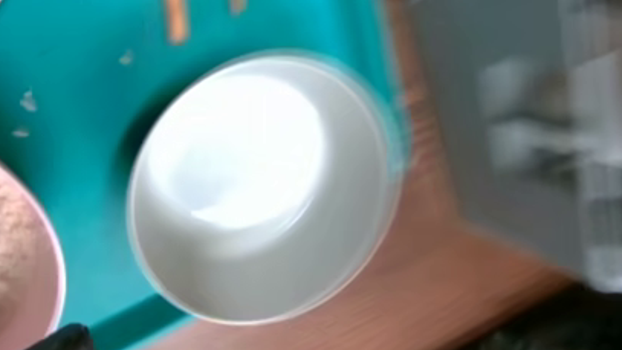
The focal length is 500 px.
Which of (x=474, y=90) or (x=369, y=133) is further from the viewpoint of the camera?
(x=474, y=90)

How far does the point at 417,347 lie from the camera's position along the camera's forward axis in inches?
13.73

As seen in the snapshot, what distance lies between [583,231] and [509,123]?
6.2cm

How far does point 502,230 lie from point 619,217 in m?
0.064

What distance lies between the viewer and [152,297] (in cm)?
24.6

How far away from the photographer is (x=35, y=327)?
0.190 m

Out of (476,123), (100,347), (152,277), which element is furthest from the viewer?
(476,123)

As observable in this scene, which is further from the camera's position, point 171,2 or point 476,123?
point 476,123

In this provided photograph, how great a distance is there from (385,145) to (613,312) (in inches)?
10.13

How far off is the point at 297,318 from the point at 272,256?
0.062 meters

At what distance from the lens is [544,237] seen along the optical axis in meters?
0.267

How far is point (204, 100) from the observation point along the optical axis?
0.720 ft

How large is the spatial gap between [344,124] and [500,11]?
0.275 feet

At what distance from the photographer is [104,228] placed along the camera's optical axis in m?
0.226

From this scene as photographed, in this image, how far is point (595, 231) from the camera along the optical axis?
234 millimetres

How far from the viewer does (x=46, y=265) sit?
0.620 feet

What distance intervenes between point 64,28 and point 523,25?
0.188 metres

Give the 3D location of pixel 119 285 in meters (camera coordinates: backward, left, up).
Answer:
(-0.238, 0.093, -0.054)

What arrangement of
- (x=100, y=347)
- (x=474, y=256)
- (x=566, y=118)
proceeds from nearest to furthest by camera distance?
(x=566, y=118)
(x=100, y=347)
(x=474, y=256)

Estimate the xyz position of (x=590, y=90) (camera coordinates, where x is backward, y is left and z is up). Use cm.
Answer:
(-19.7, -10.9, 3.3)

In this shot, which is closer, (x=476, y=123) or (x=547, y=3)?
(x=547, y=3)

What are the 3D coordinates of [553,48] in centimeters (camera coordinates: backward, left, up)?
(-20.3, -9.8, 5.1)

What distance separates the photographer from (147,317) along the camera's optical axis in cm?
24.5
